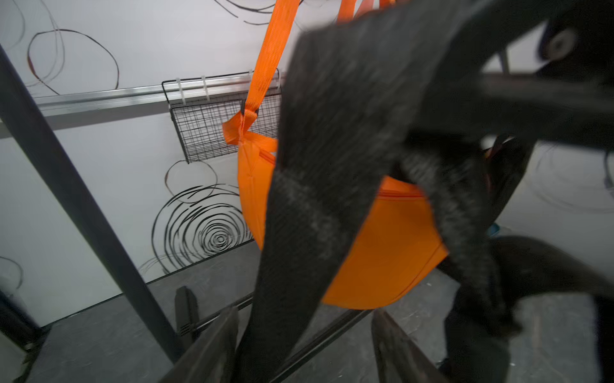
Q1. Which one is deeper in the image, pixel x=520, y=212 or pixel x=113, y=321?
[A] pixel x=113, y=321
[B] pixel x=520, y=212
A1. [B]

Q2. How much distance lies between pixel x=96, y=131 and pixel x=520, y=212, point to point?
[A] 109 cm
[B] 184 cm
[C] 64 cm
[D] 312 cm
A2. [A]

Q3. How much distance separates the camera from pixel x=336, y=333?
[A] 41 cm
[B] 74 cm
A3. [A]

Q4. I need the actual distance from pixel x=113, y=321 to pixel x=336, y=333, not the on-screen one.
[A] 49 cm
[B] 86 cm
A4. [A]

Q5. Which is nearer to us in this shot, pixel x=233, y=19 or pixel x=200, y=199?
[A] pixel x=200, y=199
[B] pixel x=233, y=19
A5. [B]

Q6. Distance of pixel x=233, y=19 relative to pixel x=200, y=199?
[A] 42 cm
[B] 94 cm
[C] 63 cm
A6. [A]

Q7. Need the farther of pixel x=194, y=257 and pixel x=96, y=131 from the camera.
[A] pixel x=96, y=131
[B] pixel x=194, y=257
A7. [B]

